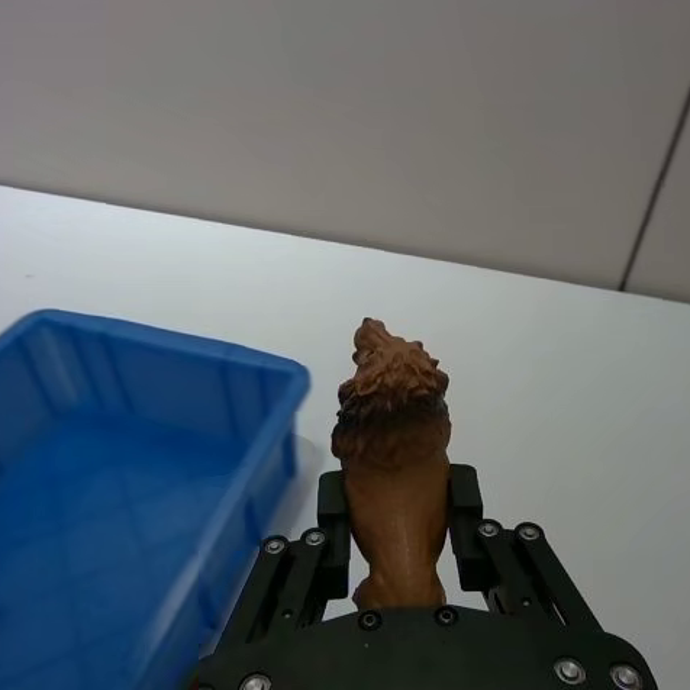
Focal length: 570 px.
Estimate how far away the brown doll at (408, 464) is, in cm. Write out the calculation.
True span ≈ 3.1 cm
Edges: (340, 463), (448, 466)
Span in pixels = √((448 - 340)² + (466 - 463)²) = 108 px
Distance = focal length × true span / span in pixels = 570 × 3.1 / 108 = 16.4 cm
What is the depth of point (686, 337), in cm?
46.0
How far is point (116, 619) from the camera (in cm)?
27.0
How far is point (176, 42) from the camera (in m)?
0.479
